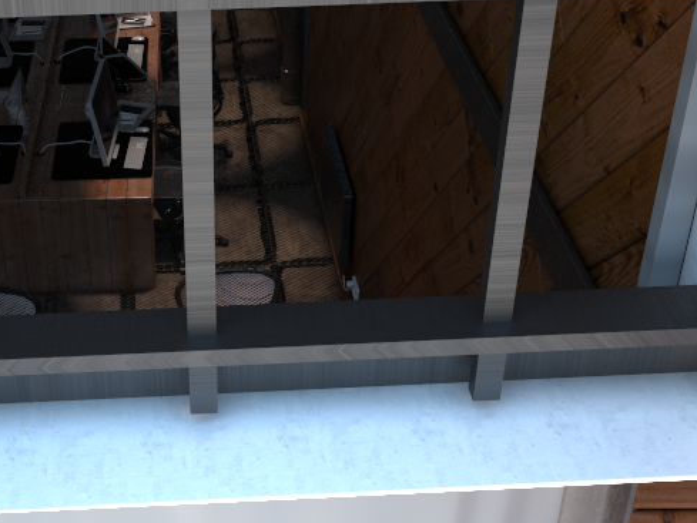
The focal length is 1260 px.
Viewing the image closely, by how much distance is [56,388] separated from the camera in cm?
278

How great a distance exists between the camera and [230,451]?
270cm

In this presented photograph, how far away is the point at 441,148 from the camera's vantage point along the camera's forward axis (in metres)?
5.73

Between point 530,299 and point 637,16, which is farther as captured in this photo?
point 637,16

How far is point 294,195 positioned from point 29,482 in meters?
7.23

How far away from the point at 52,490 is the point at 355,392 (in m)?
0.72

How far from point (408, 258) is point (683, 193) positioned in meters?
3.60

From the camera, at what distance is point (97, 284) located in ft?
28.0

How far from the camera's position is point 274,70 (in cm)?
1159

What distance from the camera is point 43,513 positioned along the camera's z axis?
10.9 ft

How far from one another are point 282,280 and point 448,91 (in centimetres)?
347

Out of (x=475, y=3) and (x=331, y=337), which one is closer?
(x=331, y=337)

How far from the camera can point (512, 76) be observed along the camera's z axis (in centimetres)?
241

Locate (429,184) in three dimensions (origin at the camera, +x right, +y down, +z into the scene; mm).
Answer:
(374, -360, 6001)

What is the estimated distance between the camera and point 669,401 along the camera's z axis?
9.57ft

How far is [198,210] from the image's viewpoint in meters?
2.46

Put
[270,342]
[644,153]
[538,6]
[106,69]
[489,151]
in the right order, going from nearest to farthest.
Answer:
1. [538,6]
2. [270,342]
3. [644,153]
4. [489,151]
5. [106,69]

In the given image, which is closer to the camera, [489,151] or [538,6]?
[538,6]

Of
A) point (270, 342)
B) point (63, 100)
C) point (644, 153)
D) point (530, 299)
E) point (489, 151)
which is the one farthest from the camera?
point (63, 100)

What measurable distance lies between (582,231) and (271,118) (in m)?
7.13

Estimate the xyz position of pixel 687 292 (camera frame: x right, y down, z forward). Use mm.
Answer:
(727, 68, 2840)

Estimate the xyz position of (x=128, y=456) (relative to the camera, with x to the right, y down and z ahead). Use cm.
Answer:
(-47, 42, 266)

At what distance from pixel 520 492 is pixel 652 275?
733 millimetres
